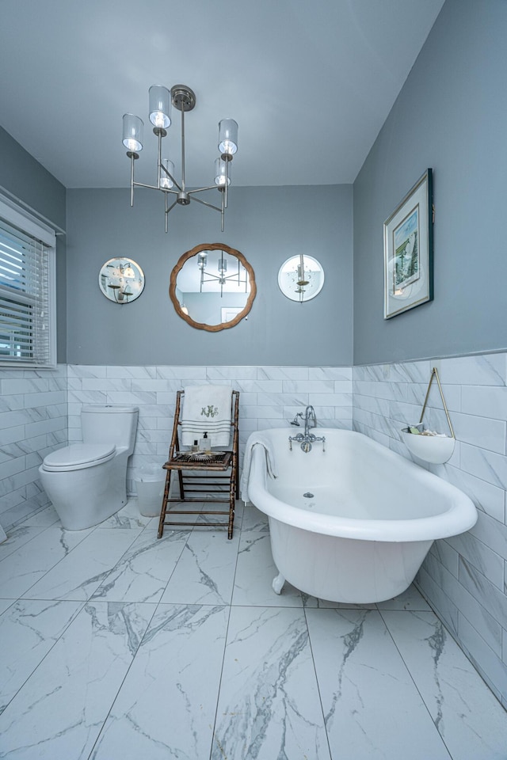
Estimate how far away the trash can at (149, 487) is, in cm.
237.5
